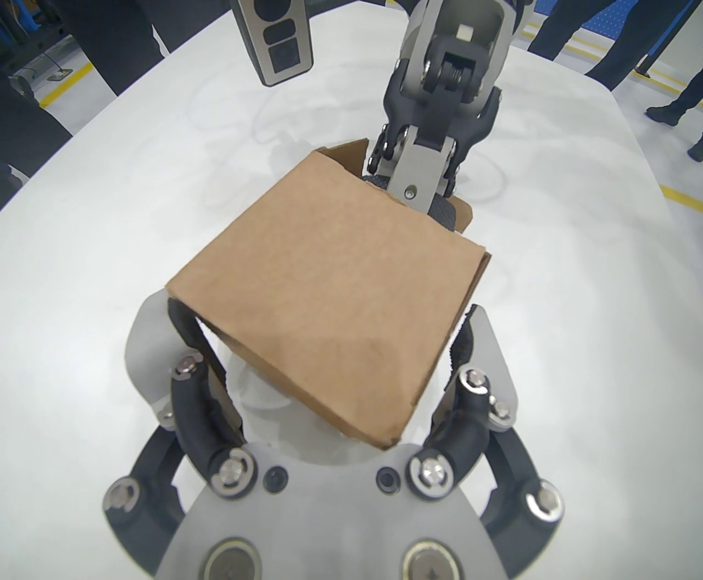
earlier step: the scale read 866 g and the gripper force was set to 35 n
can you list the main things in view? cardboard box, two grippers, white table, people's legs
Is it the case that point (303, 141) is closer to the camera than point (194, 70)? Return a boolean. true
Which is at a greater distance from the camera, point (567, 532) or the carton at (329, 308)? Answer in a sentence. That would be point (567, 532).
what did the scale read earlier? 866 g
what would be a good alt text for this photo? two robot grippers work on a brown cardboard box above a white table.
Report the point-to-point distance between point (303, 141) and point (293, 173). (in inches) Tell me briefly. Roughly 6 in.
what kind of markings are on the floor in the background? yellow lines
